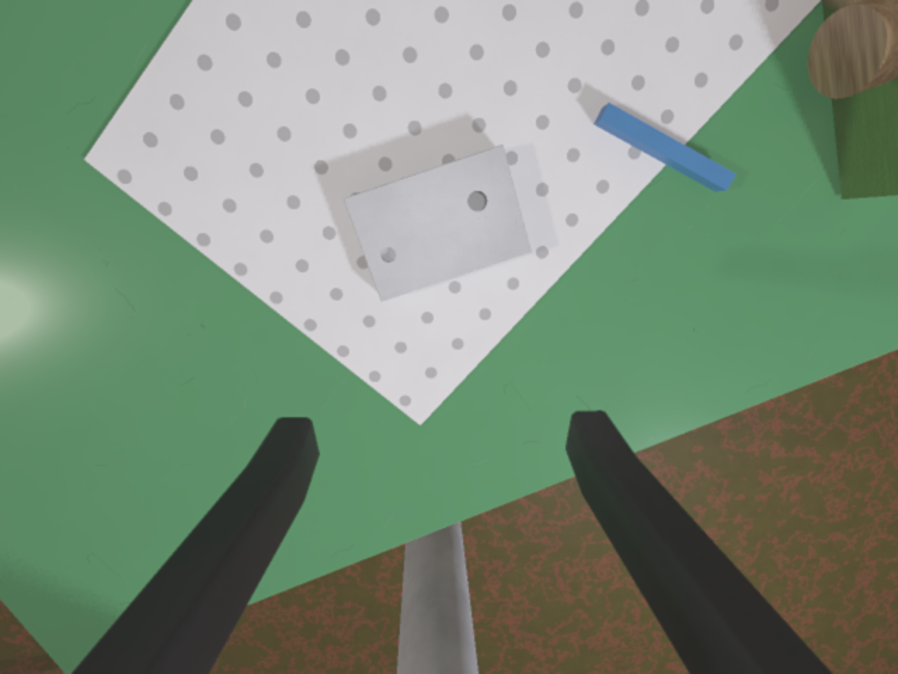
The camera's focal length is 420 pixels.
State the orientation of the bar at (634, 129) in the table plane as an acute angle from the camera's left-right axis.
25 degrees
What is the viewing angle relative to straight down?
14 degrees
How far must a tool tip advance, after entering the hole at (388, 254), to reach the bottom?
0.4 centimetres
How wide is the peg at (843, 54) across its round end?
4.3 centimetres
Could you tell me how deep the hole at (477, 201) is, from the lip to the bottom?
1.0 centimetres
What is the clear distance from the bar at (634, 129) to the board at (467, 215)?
5.9 centimetres
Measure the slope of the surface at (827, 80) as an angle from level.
90 degrees
